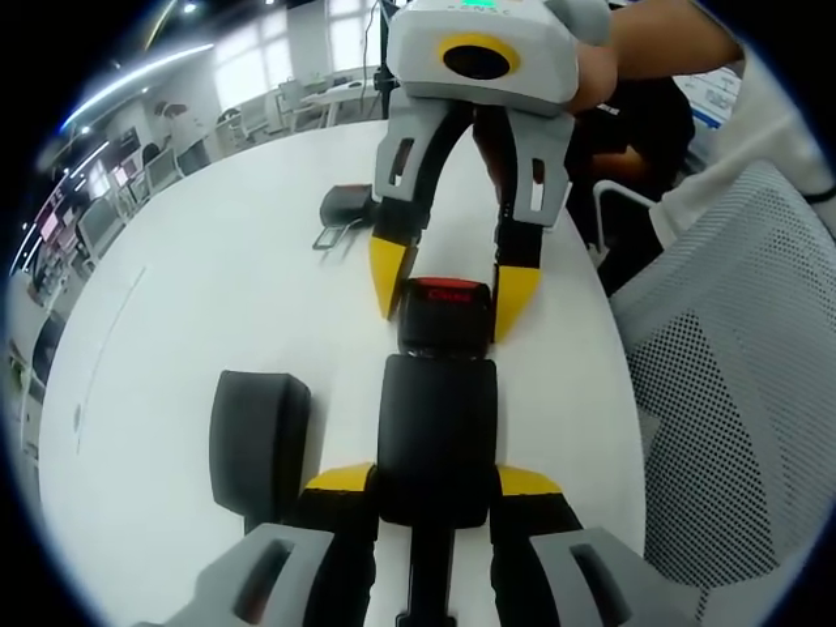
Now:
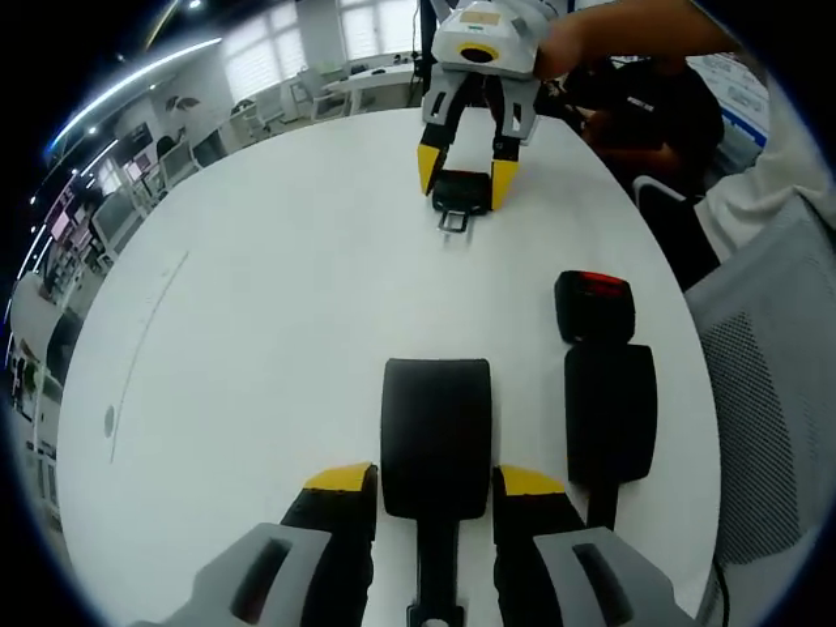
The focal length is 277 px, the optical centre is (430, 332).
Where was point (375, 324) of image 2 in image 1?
[249, 332]
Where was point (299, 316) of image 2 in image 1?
[203, 325]
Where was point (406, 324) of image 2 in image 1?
[271, 332]
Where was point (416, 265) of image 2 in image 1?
[294, 278]
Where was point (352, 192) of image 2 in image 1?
[271, 210]
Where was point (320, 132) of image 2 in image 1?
[274, 149]
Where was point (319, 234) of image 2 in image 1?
[234, 251]
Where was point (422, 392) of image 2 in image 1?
[234, 388]
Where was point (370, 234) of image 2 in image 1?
[270, 250]
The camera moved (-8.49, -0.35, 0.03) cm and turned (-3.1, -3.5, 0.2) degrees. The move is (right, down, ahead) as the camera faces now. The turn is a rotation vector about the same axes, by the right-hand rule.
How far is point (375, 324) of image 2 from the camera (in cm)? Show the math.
In image 1: (249, 332)
Lens distortion: too large to triangulate
Depth by eye ≈ 17.7 cm
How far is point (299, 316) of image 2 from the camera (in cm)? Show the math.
In image 1: (203, 325)
Lens distortion: too large to triangulate
Depth by eye ≈ 18.5 cm
